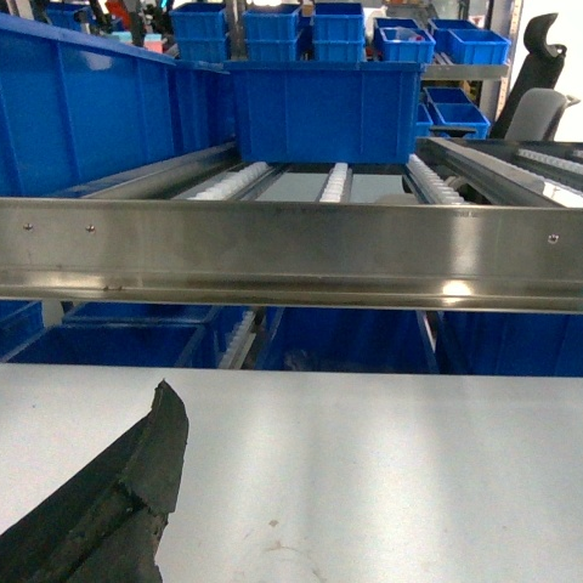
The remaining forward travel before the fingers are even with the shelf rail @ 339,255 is 32.6 cm.
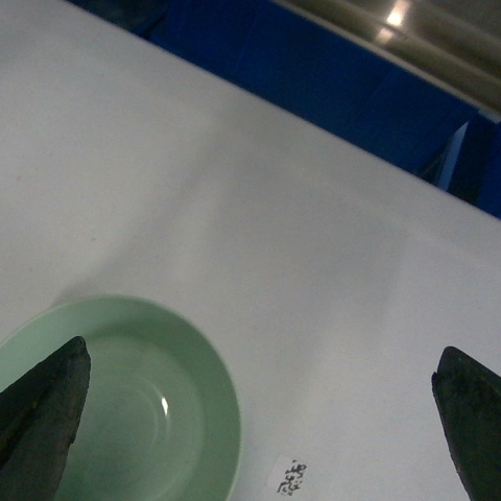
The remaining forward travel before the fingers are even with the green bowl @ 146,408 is 7.7 cm.
